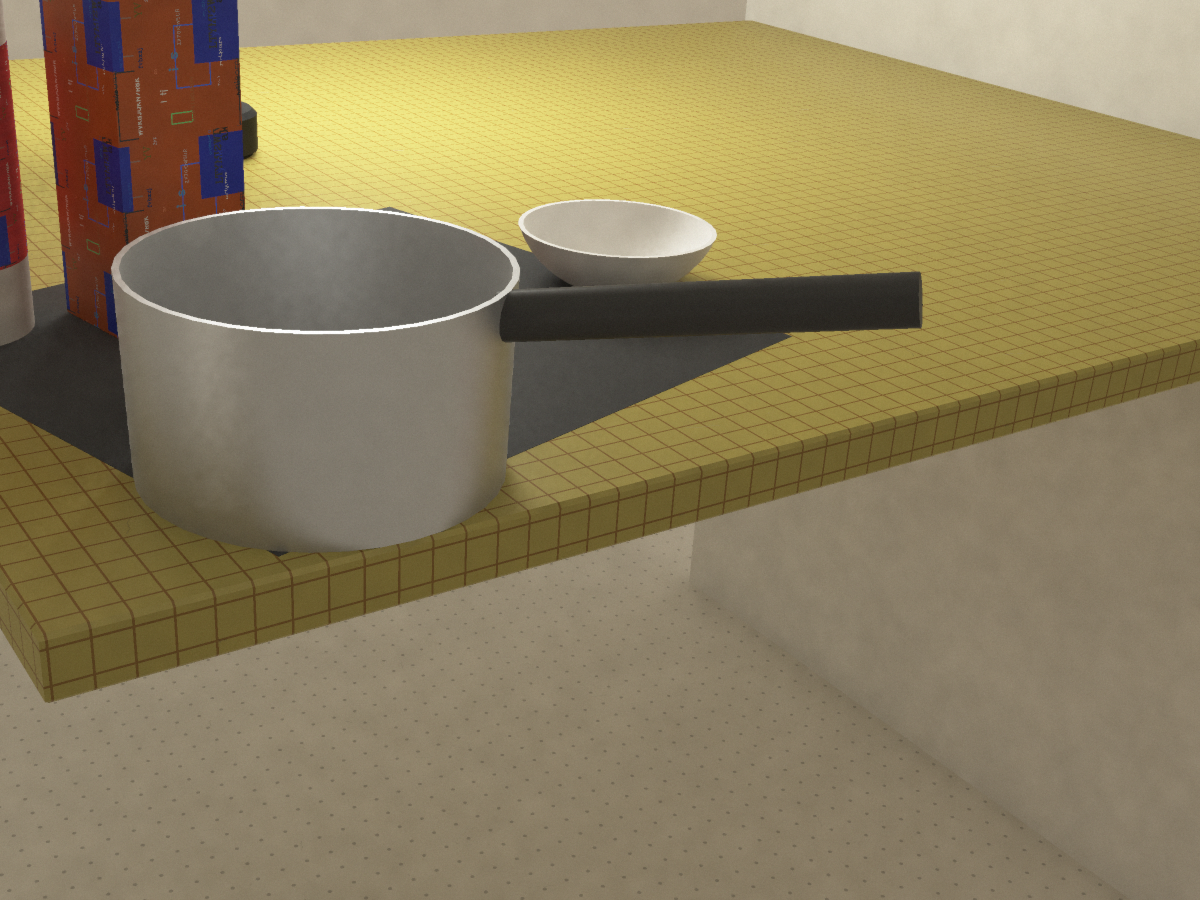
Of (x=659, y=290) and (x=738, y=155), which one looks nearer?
(x=659, y=290)

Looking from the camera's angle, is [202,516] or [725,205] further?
[725,205]

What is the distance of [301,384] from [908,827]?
4.508ft

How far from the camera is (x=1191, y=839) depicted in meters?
1.603

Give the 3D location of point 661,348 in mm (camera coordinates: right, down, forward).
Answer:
(34, -57, 844)

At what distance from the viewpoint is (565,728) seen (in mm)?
1915

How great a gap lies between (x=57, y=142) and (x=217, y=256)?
156mm

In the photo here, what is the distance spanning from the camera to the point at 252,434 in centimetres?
58.8

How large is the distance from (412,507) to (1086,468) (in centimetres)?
116.8

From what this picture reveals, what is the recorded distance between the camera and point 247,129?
45.02 inches

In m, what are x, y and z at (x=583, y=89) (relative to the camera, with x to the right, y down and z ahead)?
(-0.016, -0.349, 1.468)

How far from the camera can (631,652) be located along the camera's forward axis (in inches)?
82.12

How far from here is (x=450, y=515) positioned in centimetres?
63.5

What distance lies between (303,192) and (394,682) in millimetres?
1027

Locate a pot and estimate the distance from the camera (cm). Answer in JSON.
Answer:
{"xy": [379, 395], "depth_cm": 58.8}

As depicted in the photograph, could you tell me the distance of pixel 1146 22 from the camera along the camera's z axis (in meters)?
1.458

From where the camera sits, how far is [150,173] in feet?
2.525

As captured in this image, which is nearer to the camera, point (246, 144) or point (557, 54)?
point (246, 144)
